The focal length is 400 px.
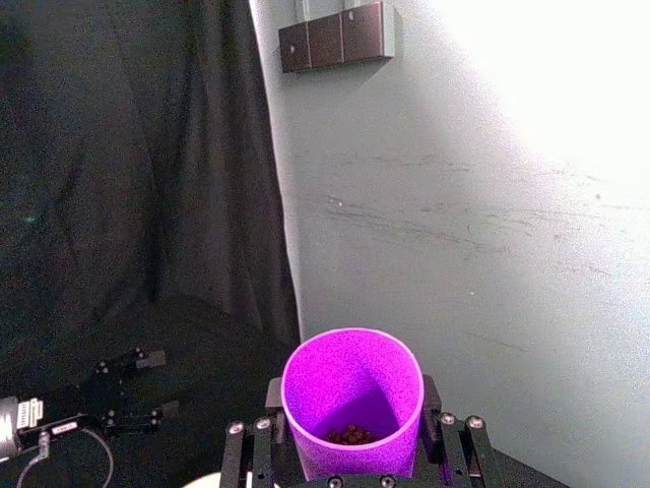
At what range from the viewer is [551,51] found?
0.564 m

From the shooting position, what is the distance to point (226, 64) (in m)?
0.886

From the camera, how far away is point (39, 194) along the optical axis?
735 millimetres

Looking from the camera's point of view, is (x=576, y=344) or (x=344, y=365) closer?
(x=344, y=365)

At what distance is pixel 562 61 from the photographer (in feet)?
1.839

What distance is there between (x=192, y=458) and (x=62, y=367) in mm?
361

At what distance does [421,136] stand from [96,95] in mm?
621

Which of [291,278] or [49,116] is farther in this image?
[291,278]

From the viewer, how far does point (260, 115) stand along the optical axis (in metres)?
0.943

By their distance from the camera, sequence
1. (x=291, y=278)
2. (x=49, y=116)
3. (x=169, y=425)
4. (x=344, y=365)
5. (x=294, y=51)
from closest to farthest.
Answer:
(x=344, y=365), (x=169, y=425), (x=49, y=116), (x=294, y=51), (x=291, y=278)

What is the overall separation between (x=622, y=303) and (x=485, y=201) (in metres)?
0.253

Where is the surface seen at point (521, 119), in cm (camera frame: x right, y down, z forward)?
(30.6, -19.4, 61.7)

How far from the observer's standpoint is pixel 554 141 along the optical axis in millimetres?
596

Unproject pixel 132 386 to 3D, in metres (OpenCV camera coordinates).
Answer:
(-0.307, 0.227, 0.635)

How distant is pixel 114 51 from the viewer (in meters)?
0.758

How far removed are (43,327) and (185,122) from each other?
1.657 feet

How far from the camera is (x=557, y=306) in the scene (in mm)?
663

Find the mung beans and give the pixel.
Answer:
(350, 434)
